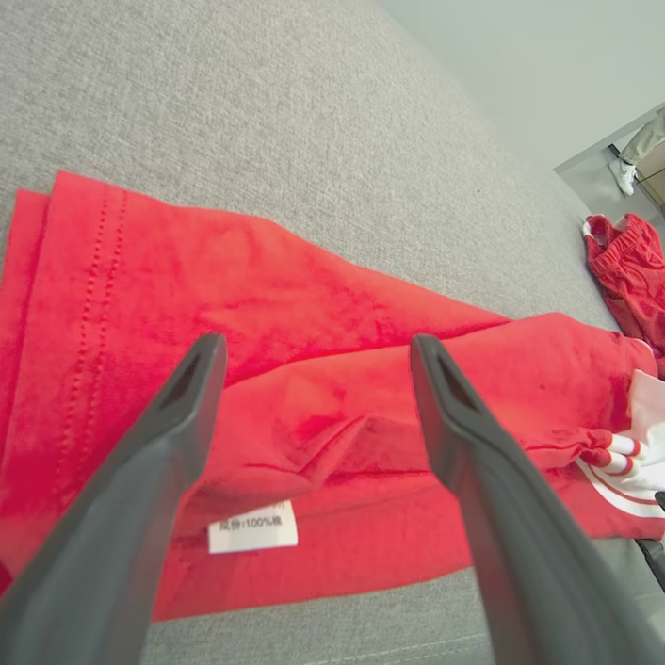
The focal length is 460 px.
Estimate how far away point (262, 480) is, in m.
0.13
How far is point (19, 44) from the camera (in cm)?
13.7
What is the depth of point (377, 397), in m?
0.17
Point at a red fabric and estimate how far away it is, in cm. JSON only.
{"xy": [137, 274], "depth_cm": 12.1}
